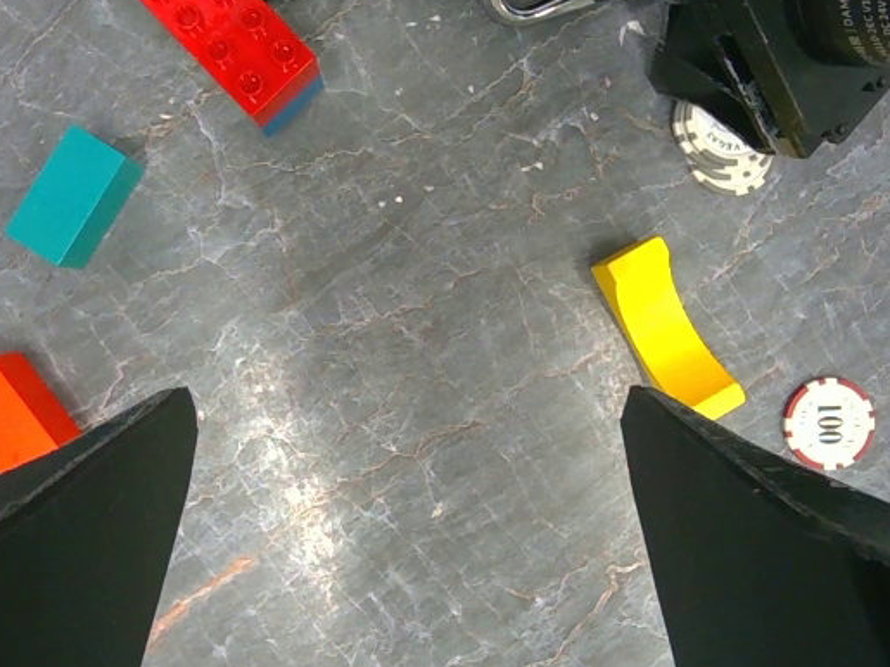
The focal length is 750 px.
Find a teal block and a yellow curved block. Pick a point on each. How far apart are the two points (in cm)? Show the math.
Teal block: at (87, 178), depth: about 28.5 cm
Yellow curved block: at (693, 379), depth: about 30.5 cm
Gap in the image plane: about 25.1 cm
Depth gap = 30.5 - 28.5 = 2.0 cm
Straight-line distance = sqrt(gap in the image plane^2 + depth gap^2) = sqrt(25.1^2 + 2.0^2) = 25.2 cm
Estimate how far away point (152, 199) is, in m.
0.310
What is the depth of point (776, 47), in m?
0.207
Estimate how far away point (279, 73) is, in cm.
26.3
